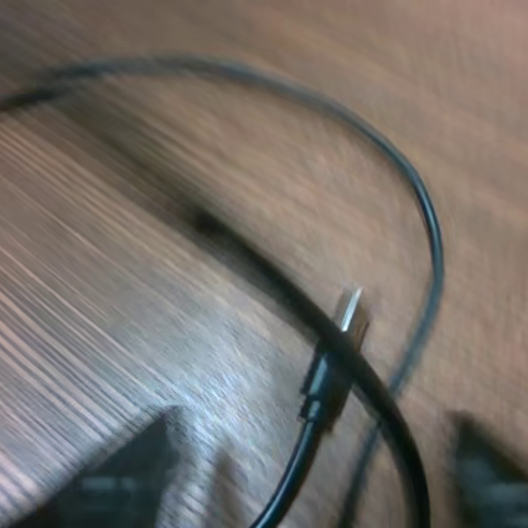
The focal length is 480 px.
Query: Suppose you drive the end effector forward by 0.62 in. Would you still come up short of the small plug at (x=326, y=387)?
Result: yep
